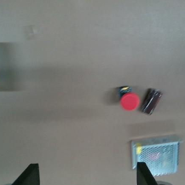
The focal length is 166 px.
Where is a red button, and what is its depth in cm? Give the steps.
Location: (128, 100)
Edge pixels: (119, 101), (139, 101)
Size in pixels = 139 − 119 = 20 px
Real size ≈ 4.1 cm
Distance from the camera = focal length × real size ÷ size in pixels = 166 × 4.1 ÷ 20 = 34.0 cm
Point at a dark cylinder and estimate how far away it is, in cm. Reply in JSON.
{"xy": [152, 101], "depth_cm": 40.1}
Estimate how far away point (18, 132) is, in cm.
43.2
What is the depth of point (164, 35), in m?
0.376
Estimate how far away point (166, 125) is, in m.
0.450
